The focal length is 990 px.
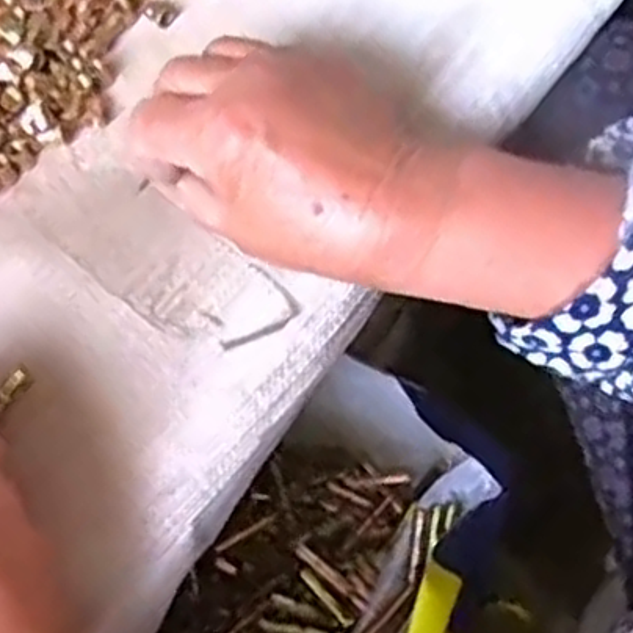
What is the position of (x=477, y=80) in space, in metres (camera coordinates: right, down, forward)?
(0.065, -0.095, 0.391)

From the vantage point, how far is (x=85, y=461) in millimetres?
369

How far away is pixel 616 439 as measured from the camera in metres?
0.44

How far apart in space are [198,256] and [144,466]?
0.08 metres

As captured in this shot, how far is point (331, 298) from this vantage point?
1.188 ft

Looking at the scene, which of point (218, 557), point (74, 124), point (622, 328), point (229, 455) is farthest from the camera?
point (218, 557)

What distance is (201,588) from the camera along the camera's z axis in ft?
2.07

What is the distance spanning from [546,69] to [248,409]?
0.18m

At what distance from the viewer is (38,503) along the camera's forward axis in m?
0.36

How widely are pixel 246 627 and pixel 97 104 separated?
33.2 cm

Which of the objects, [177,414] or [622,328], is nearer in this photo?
[622,328]

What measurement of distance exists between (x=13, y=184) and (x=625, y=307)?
0.25 m

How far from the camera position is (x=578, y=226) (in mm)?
325

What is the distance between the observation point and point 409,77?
39.4cm

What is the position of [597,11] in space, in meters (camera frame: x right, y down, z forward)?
(0.119, -0.129, 0.407)

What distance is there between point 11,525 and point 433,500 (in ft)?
0.97

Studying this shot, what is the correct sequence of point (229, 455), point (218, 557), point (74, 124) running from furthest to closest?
point (218, 557) > point (74, 124) > point (229, 455)

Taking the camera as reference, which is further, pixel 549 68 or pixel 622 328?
pixel 549 68

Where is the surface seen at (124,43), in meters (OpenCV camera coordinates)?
(-0.082, -0.116, 0.420)

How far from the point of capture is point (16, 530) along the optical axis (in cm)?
32.2

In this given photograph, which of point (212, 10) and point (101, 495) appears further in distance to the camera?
point (212, 10)

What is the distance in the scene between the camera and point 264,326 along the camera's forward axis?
371 millimetres

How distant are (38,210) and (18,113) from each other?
0.04m
